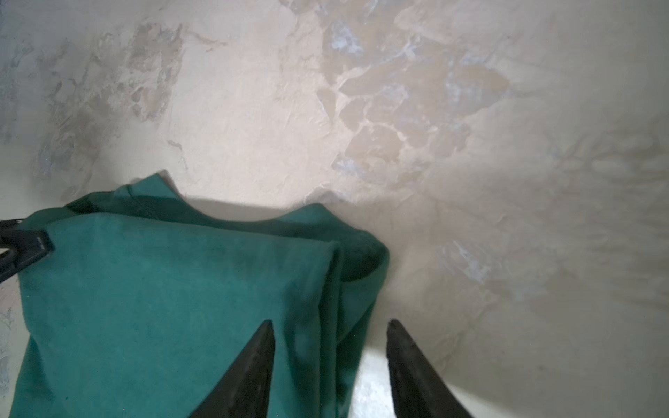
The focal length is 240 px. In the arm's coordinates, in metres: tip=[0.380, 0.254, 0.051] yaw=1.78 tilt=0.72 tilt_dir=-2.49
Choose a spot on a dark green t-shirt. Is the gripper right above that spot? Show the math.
Dark green t-shirt: pixel (156, 288)
Where the gripper would land: (339, 328)
Offset right in the picture ≈ -0.108 m
Offset up in the picture ≈ 0.014 m
Picture right, in the arm's axes = (cos(yaw), sin(yaw)) = (cos(1.78), sin(1.78)) = (-0.208, 0.978)
Picture up, in the arm's axes = (-sin(yaw), cos(yaw)) = (-0.978, -0.208)
Move = offset right × picture right + offset up × picture up = -0.108 × (-0.208, 0.978) + 0.014 × (-0.978, -0.208) = (0.009, -0.109) m
New position = tip + move = (0.380, 0.254) + (0.009, -0.109) = (0.389, 0.145) m
Distance to move = √(0.009² + (-0.109)²) = 0.109 m
Lined up (within 0.02 m)? 0.109 ≥ 0.02, so no
